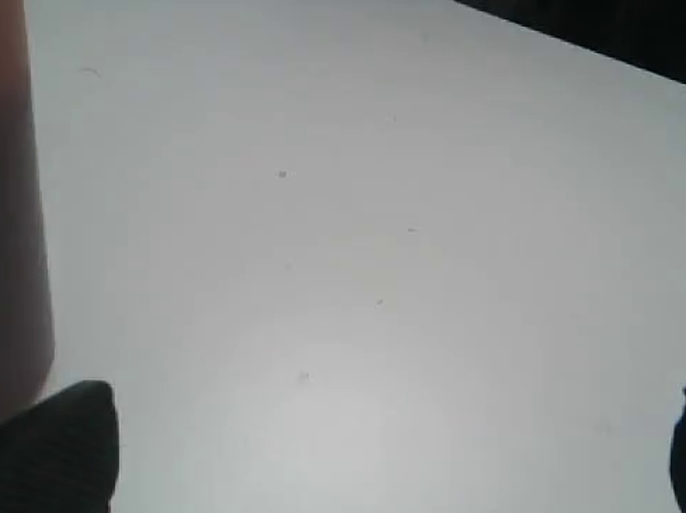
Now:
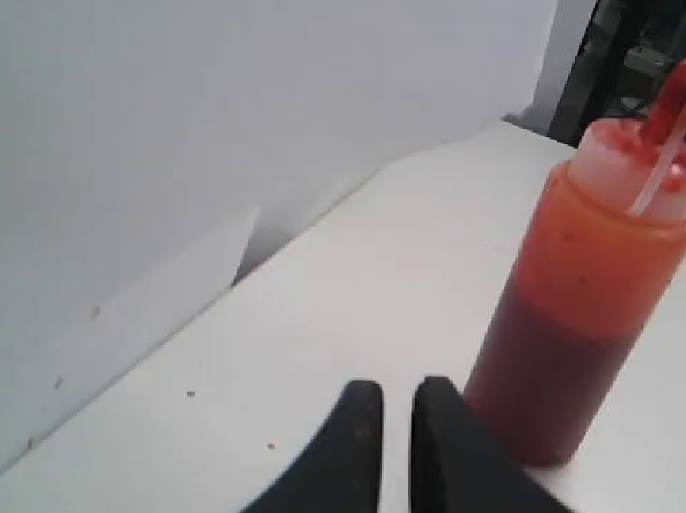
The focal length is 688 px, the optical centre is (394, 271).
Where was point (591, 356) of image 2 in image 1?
out of view
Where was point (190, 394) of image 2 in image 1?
out of view
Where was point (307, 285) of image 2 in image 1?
out of view
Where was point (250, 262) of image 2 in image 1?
out of view
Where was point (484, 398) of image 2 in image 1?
out of view
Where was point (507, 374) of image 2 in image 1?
out of view
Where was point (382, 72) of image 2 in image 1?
out of view
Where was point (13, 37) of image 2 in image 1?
out of view
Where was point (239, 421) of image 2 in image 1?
out of view
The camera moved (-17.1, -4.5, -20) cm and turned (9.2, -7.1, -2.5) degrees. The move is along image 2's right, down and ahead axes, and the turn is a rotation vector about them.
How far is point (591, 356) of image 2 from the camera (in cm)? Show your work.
Same point in image 1: out of view, so can't triangulate
Depth by eye ≈ 31.4 cm
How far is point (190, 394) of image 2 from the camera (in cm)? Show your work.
Same point in image 1: out of view, so can't triangulate
Depth by eye ≈ 36.3 cm
